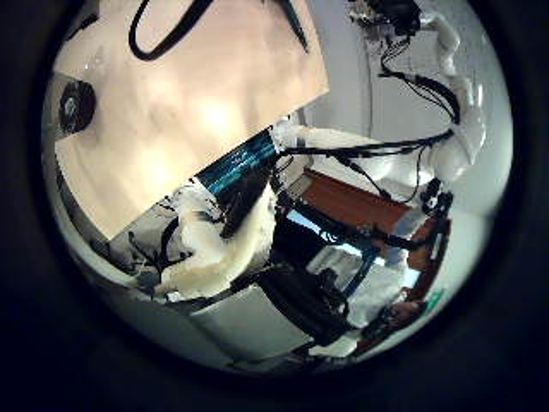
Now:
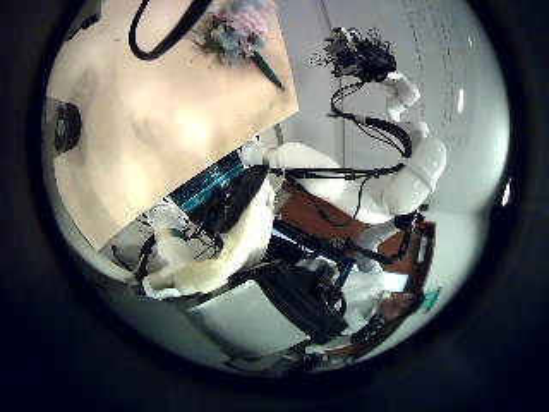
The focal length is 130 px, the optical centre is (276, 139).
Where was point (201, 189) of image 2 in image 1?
[230, 170]
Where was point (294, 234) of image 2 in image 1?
[320, 220]
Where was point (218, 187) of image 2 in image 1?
[247, 169]
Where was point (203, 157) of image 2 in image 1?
[235, 134]
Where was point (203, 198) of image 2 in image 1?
[232, 179]
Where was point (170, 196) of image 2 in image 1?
[196, 177]
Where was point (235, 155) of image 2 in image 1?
[265, 134]
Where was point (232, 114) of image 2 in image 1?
[265, 89]
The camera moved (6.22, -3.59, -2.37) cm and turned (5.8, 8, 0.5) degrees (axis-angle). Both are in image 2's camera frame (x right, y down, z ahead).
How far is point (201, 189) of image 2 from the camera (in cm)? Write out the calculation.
Match in image 1: (230, 170)
Lens distortion: too large to triangulate
Estimated depth: about 44.7 cm
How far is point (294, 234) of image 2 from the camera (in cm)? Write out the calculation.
Match in image 1: (320, 220)
Lens distortion: too large to triangulate
Estimated depth: about 68.6 cm
